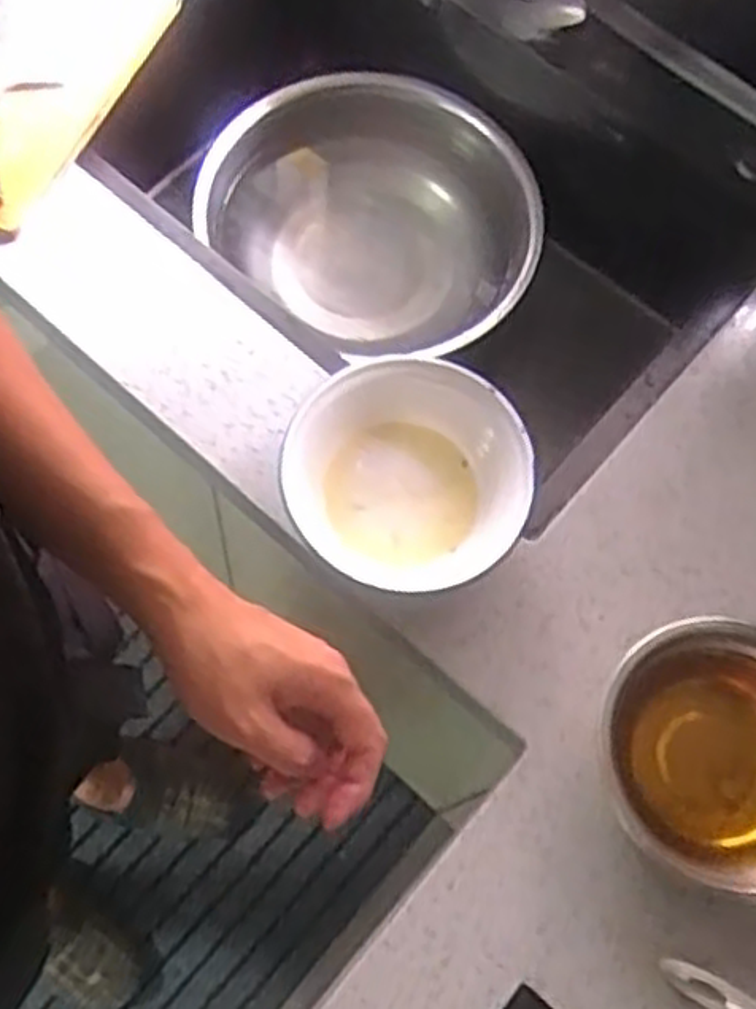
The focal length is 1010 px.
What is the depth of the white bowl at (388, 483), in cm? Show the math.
Endpoints: (278, 475), (534, 475)
Actual span ~ 18.3 cm
Apparent span = 534 - 278 = 256 px
Distance = focal length * actual span / apparent span = 1010 * 18.3 / 256 = 72.2 cm
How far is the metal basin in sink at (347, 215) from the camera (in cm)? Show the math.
Endpoints: (192, 215), (544, 215)
Actual span ~ 35.5 cm
Apparent span = 544 - 192 = 352 px
Distance = focal length * actual span / apparent span = 1010 * 35.5 / 352 = 101.9 cm
